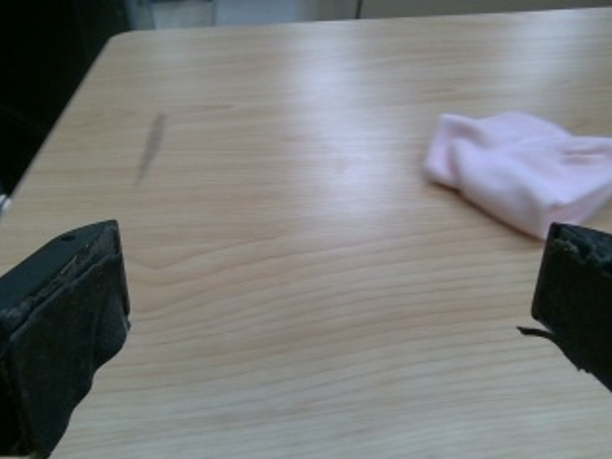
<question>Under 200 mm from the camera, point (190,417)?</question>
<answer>Yes.</answer>
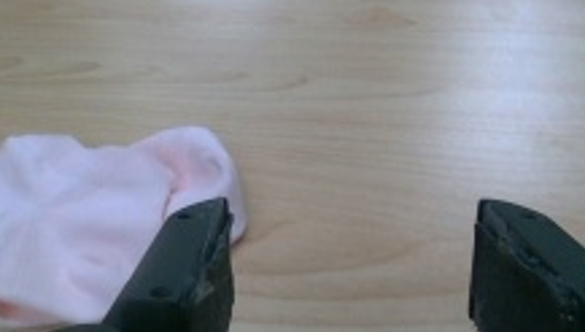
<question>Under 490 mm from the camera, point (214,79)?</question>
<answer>Yes.</answer>
